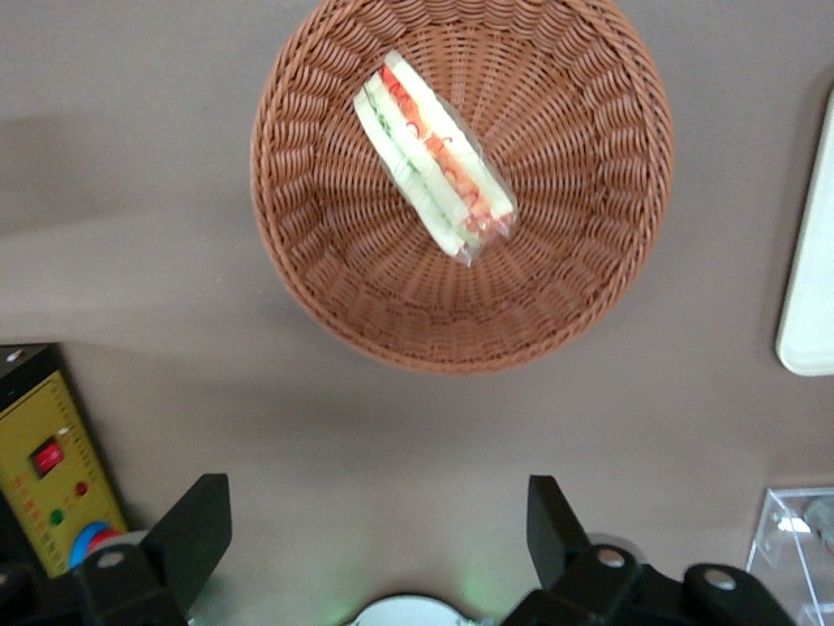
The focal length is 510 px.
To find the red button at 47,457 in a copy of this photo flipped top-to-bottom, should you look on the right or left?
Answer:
left
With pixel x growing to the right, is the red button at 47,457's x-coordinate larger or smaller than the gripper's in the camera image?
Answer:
smaller
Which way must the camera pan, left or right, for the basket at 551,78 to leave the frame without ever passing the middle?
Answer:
left
